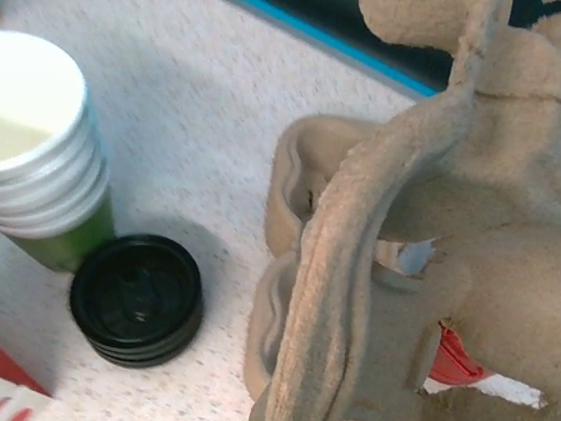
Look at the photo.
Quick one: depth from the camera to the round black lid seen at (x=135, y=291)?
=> 351 mm
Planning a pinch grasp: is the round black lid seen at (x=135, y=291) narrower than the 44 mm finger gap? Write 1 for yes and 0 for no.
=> 0
